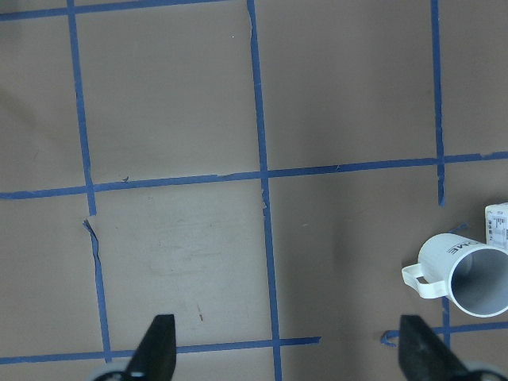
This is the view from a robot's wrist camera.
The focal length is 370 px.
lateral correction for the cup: 27 cm to the right
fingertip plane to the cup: 34 cm
